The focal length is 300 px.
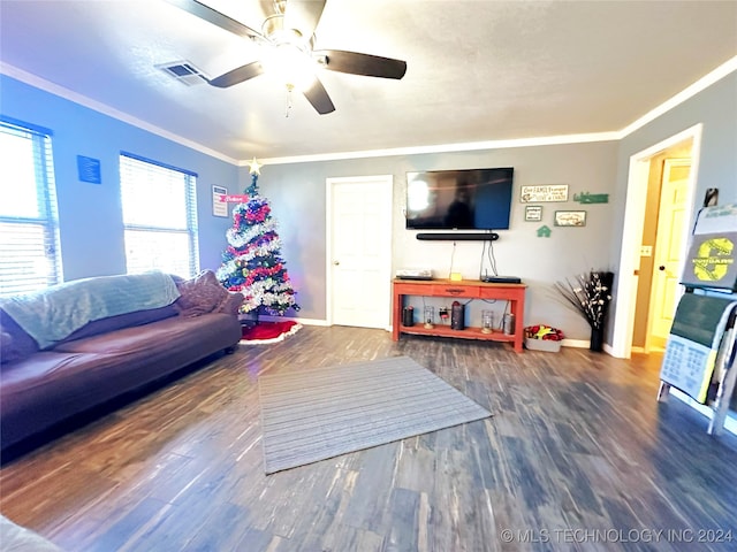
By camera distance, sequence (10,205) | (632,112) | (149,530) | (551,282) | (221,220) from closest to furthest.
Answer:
(149,530) → (10,205) → (632,112) → (551,282) → (221,220)

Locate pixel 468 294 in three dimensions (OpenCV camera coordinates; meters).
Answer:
(1.17, 0.22, 3.55)

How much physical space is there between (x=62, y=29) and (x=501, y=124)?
3.48 metres

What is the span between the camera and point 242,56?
208cm

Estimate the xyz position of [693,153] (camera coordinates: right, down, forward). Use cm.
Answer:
(249, -94, 232)

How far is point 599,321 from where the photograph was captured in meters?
3.42

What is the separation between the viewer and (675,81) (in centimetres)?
226

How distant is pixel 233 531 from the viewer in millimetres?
1254

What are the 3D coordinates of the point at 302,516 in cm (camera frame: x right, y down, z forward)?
(-29, 106, 133)

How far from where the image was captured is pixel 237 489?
1.48m

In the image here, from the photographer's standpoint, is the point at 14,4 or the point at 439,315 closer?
the point at 14,4

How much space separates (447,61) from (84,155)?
10.4 ft

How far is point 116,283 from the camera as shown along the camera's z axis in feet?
8.91

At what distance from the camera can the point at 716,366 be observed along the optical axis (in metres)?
1.94

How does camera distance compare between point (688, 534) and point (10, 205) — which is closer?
point (688, 534)

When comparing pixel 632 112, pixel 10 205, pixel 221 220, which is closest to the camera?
pixel 10 205

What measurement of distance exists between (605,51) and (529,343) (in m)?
2.79

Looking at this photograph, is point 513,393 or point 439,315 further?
point 439,315

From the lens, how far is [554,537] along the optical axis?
1239mm

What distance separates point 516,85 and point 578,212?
1.90 metres

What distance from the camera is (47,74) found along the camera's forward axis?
230cm

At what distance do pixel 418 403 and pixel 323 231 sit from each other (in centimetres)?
285

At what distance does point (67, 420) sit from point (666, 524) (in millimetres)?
3318
